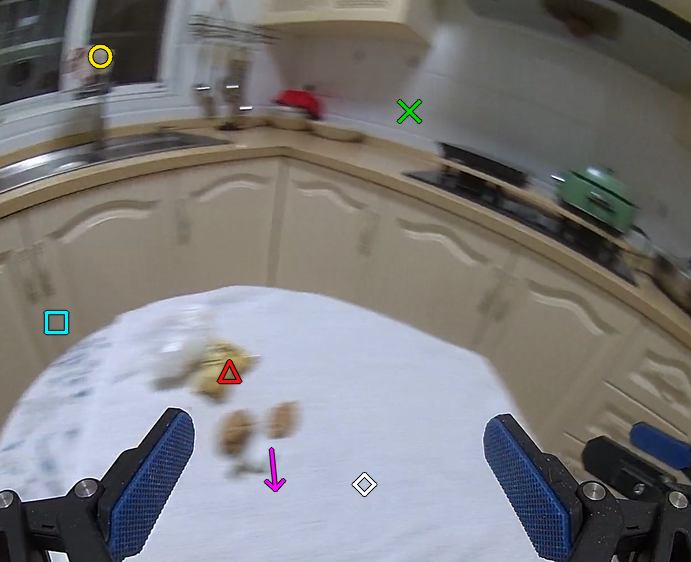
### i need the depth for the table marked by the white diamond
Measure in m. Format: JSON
{"answer_m": 0.288}

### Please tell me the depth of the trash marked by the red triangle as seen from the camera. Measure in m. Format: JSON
{"answer_m": 0.380}

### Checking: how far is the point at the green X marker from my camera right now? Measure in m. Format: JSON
{"answer_m": 1.531}

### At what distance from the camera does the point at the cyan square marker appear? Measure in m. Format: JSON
{"answer_m": 0.730}

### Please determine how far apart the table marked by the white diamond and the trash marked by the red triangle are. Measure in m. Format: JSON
{"answer_m": 0.190}

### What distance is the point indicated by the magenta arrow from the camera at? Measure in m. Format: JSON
{"answer_m": 0.268}

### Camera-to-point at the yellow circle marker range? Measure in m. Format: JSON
{"answer_m": 0.832}

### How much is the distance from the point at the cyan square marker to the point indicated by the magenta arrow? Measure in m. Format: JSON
{"answer_m": 0.839}

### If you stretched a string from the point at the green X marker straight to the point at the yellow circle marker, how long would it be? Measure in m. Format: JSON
{"answer_m": 1.297}

